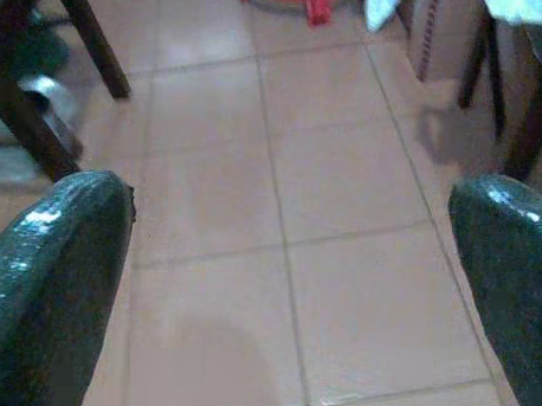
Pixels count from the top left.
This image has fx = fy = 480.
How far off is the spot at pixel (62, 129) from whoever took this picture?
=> roughly 97.8 cm
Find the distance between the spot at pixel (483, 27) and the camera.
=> roughly 81.7 cm
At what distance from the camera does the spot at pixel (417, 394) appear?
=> roughly 71.1 cm
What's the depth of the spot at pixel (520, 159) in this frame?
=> roughly 58.0 cm
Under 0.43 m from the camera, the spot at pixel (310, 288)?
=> no
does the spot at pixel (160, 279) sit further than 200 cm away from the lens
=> no
